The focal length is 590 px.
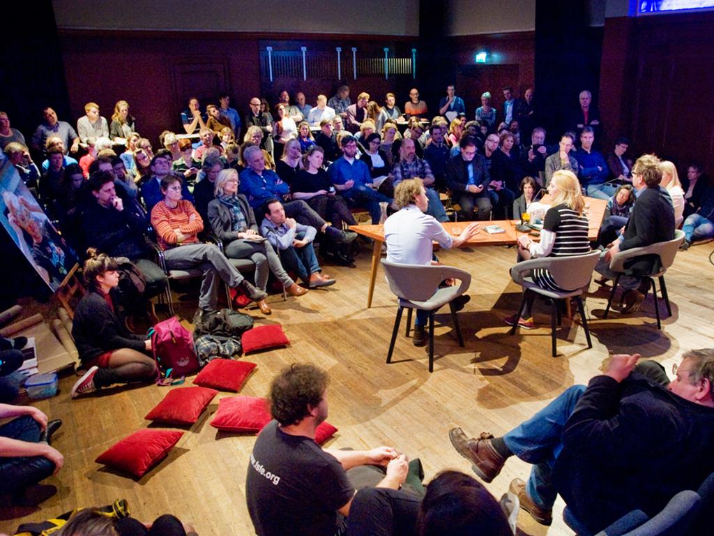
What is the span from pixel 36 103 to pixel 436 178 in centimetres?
641

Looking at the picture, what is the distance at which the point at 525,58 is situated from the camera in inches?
444

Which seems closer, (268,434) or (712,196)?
(268,434)

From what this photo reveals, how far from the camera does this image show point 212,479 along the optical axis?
3.22 m

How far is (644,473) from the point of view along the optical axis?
2.13m

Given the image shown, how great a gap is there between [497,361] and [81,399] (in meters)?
2.94

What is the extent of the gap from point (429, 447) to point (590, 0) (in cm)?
851

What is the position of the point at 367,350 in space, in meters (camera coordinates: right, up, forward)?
(0.08, -0.64, 4.59)

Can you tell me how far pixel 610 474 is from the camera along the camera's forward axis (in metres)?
2.20

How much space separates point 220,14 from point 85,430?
9632 millimetres

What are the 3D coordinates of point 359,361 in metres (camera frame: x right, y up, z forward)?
(0.02, -0.70, 4.41)

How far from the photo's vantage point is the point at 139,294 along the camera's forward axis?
16.1 ft

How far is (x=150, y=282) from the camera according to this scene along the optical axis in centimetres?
495

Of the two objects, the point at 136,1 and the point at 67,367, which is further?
the point at 136,1

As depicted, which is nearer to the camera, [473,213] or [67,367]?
[67,367]

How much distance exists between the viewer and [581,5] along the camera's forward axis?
30.9 ft

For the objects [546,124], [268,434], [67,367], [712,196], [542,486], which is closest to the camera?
[268,434]

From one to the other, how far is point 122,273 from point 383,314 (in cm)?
222

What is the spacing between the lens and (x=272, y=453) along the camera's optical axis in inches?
82.7

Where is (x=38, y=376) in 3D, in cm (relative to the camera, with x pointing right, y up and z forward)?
(-222, -75, 411)

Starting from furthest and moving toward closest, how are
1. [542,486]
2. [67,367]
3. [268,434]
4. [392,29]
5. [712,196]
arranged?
[392,29] > [712,196] > [67,367] > [542,486] > [268,434]

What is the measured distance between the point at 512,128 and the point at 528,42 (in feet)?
8.76

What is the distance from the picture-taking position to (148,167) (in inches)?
273
